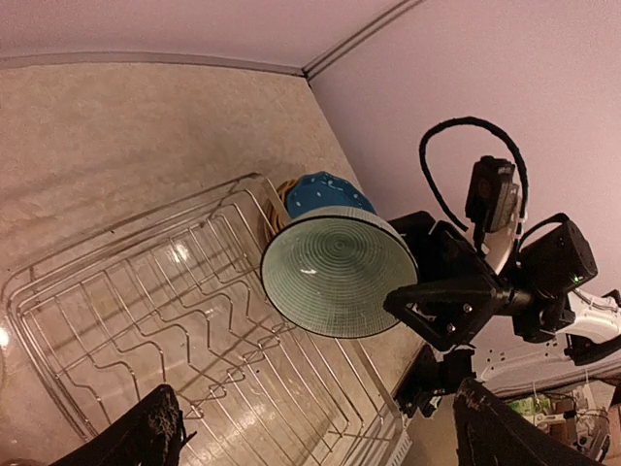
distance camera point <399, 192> 82.1 cm
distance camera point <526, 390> 73.0 cm
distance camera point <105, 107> 37.5 cm
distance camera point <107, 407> 26.9 cm
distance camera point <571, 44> 49.5 cm
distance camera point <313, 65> 82.1 cm
